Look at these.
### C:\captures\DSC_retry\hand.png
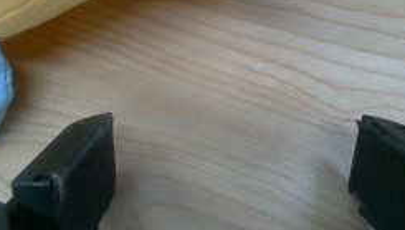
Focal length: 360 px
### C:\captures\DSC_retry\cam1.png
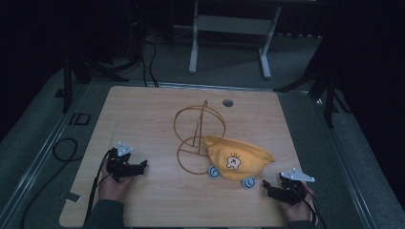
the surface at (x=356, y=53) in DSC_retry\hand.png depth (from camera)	13 centimeters
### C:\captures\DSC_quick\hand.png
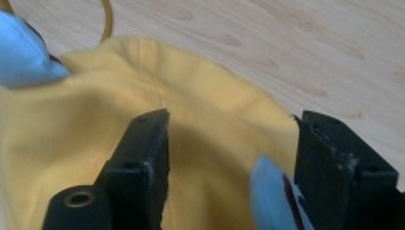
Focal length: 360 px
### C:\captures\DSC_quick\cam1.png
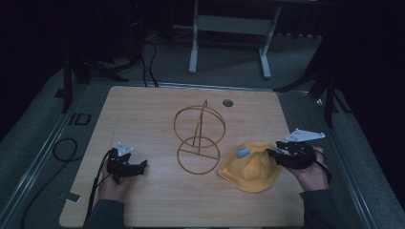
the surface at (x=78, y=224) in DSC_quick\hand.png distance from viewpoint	6 centimeters
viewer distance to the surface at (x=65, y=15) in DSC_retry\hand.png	14 centimeters
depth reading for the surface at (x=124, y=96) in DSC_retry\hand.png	12 centimeters
